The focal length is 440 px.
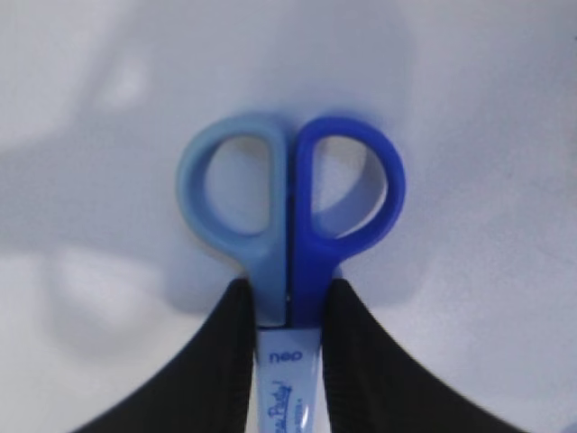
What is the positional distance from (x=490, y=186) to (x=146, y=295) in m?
0.094

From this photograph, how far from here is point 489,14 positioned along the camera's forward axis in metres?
0.097

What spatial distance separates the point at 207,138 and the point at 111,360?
7.2 centimetres

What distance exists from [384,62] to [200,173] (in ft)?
0.162

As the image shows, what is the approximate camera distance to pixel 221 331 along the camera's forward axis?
9.0 cm

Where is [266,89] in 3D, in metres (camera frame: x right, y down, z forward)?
(-0.005, -0.025, 0.100)

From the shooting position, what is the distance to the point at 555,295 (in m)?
0.126

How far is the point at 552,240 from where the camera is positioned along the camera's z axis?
0.119 m

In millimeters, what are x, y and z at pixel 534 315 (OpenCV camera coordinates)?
(70, 33, 128)

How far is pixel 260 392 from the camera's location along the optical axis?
12.3 cm

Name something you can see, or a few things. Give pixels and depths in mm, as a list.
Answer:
- blue scissors (290,217): 108 mm

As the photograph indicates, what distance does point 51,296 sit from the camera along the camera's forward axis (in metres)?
0.117

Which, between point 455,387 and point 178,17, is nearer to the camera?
point 178,17

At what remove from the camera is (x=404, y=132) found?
0.105 m

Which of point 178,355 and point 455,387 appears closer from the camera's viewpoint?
point 178,355

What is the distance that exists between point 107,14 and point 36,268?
6.6 cm

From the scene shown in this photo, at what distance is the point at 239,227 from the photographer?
0.112 meters

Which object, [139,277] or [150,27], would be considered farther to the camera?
[139,277]
